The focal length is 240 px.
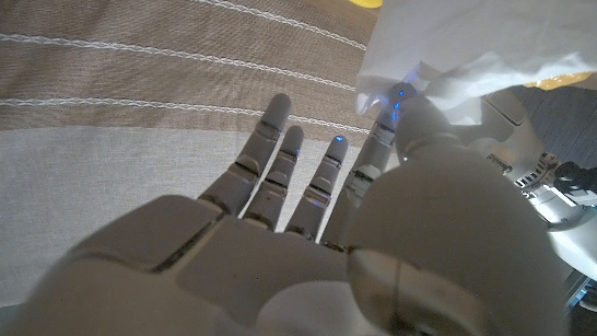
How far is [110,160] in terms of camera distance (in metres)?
0.610

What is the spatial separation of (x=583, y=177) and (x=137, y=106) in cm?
74.1

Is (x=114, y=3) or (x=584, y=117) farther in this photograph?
(x=584, y=117)

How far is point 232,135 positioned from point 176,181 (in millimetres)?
185

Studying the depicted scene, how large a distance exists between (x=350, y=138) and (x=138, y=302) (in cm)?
74.6

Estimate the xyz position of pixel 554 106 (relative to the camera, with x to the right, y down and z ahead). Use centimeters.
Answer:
(172.1, -38.0, 152.8)

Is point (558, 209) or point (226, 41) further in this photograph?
point (226, 41)

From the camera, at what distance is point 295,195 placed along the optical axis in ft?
2.573

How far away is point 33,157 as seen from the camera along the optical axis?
568mm

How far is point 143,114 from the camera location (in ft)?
1.938

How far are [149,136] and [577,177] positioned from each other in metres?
0.738

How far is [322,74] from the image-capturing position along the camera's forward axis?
2.185ft

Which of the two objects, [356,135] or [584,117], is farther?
[584,117]

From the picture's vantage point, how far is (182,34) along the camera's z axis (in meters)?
0.552

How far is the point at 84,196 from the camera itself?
2.053ft

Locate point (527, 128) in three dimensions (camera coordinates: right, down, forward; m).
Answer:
(0.251, -0.040, 0.251)

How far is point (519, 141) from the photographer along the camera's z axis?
0.249 meters
